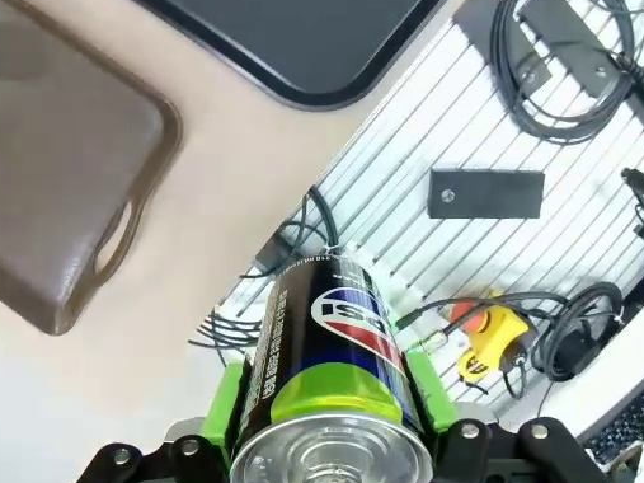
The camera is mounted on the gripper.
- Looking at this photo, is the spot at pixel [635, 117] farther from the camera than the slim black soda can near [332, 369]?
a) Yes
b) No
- a) Yes
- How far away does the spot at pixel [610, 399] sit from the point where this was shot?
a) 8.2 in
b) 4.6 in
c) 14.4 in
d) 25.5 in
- d) 25.5 in
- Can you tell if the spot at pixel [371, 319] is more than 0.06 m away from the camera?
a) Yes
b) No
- a) Yes
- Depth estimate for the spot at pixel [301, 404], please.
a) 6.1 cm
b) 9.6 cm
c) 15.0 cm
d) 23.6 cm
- b) 9.6 cm
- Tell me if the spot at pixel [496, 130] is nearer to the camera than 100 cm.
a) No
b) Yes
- b) Yes
